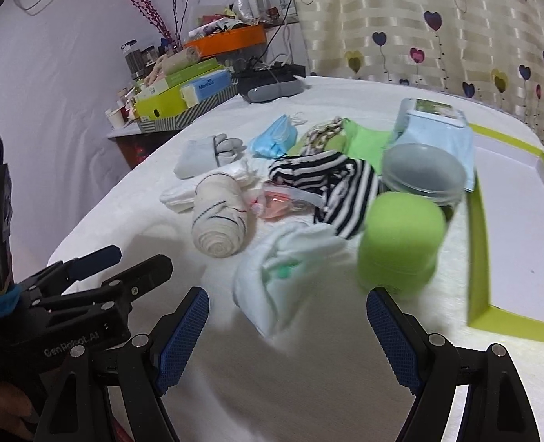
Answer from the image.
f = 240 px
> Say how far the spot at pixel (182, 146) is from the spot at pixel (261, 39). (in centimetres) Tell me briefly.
Looks like 62.7 centimeters.
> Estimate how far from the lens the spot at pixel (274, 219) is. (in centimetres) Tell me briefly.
Roughly 22.7 centimeters from the viewpoint.
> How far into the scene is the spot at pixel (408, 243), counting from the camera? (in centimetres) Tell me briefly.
11.0 centimeters or so.
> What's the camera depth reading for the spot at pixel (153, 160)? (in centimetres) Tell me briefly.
I'd say 40.6 centimeters.
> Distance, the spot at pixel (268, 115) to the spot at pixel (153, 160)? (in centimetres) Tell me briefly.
Around 23.1 centimeters.
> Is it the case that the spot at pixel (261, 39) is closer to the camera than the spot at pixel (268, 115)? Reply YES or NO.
NO.
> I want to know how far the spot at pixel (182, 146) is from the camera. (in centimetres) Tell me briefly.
I'd estimate 41.2 centimeters.
